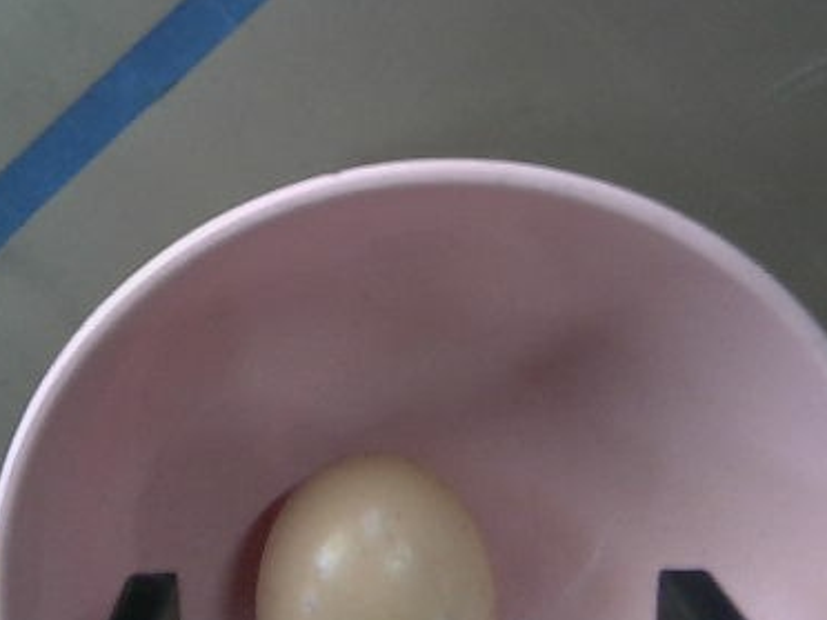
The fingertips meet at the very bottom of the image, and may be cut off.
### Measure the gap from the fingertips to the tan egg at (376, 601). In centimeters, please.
1.2 cm

